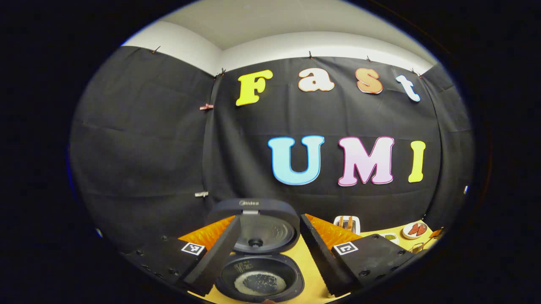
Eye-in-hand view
how far behind the spot at (267, 171), depth-wise, is the spot at (231, 61)?
(a) 116.8 centimetres (b) 28.5 centimetres (c) 57.7 centimetres
(b) 28.5 centimetres
From the camera's point of view, how much farther is the spot at (237, 128) than the spot at (271, 245)?
(a) 129.9 centimetres (b) 64.7 centimetres
(b) 64.7 centimetres
i need the depth for the spot at (168, 182)
(a) 63.8 centimetres (b) 95.7 centimetres
(a) 63.8 centimetres
